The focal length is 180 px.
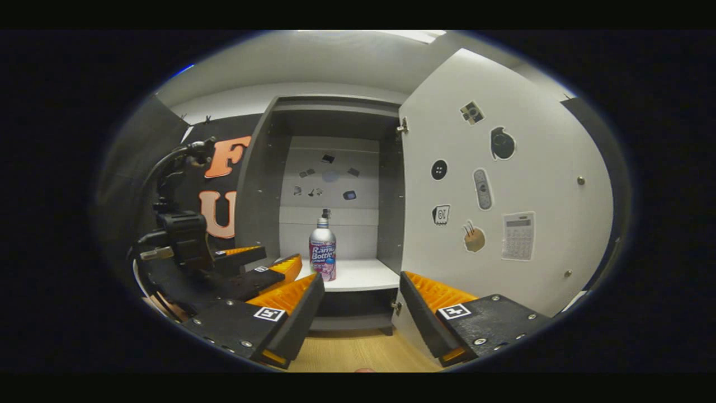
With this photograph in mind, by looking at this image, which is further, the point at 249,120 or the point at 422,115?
the point at 249,120

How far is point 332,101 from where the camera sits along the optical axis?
1.461 feet

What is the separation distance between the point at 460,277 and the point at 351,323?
455 mm

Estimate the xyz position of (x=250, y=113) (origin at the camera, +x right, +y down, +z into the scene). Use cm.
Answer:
(-66.6, -64.5, 80.3)

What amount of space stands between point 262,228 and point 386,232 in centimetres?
38.8

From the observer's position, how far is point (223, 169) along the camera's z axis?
0.74 m

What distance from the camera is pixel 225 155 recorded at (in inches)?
29.11

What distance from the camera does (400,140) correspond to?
0.46m

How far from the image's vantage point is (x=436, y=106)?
0.848ft

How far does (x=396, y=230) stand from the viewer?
49.1cm

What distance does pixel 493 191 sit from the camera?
0.16m

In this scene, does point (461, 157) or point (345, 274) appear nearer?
point (461, 157)

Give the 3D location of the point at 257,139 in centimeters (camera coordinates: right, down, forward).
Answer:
(-23.2, -17.3, 33.0)

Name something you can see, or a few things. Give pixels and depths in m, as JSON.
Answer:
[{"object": "bottle", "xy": [323, 252], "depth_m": 0.398}, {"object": "white shelf", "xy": [361, 275], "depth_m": 0.473}, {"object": "cabinet", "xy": [263, 168], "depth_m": 0.406}]

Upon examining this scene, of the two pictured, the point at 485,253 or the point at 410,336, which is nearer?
the point at 485,253

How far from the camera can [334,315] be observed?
0.51m

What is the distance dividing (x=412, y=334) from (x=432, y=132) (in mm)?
497

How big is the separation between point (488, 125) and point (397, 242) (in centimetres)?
39.8
